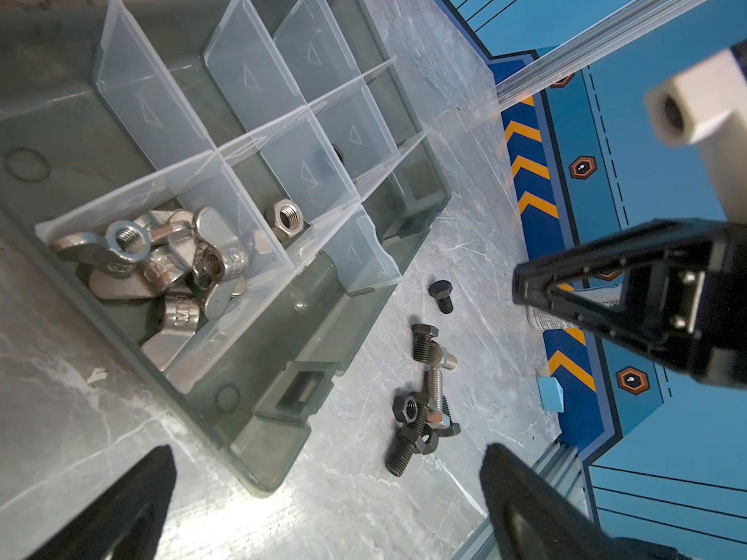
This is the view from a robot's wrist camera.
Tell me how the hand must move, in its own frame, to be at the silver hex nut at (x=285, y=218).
left 29 mm, up 23 mm, forward 160 mm
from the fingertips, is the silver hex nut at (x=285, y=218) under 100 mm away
no
